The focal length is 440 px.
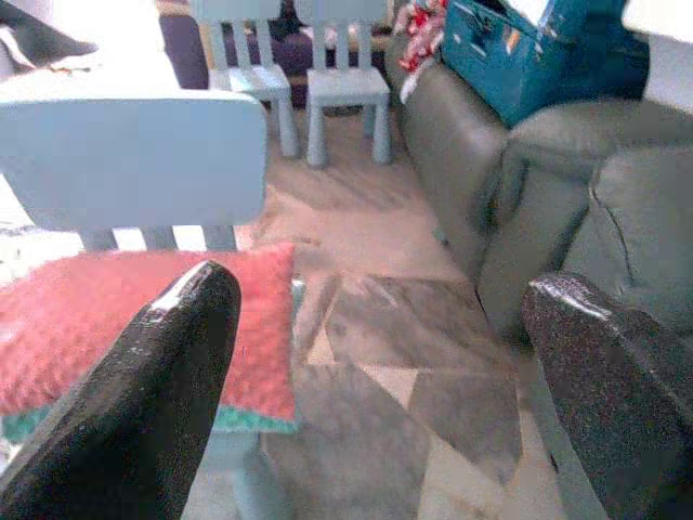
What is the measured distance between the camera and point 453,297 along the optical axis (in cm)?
118.4

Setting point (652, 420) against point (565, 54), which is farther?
point (565, 54)

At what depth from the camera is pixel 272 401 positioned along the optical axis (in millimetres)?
517

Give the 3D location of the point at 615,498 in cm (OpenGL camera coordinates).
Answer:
(4.5, -4.2, -7.4)

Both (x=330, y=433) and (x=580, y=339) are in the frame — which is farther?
(x=330, y=433)

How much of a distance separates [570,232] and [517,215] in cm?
15.8

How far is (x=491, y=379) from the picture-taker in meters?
0.988

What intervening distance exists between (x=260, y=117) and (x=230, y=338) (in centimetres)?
53.4

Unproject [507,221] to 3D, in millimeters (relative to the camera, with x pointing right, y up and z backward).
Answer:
(333, 62, -917)

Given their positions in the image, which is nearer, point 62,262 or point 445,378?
point 62,262

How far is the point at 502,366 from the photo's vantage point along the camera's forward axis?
39.94 inches

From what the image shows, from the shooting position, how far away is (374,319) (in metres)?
1.132

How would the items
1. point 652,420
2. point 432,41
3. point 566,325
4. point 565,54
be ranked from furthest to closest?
point 432,41 > point 565,54 > point 566,325 > point 652,420

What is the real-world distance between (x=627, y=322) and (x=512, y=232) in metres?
0.878

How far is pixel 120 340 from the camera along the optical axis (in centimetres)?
6.8

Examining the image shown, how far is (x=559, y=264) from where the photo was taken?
77.3 centimetres

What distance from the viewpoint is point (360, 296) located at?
119.3 centimetres

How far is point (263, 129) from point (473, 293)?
80.1 cm

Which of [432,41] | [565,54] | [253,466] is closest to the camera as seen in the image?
[253,466]

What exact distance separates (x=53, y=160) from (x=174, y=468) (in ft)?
2.146

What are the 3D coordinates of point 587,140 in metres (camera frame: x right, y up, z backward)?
(0.368, 0.170, -0.675)

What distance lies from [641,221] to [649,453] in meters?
0.557

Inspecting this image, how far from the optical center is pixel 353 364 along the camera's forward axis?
1025 millimetres
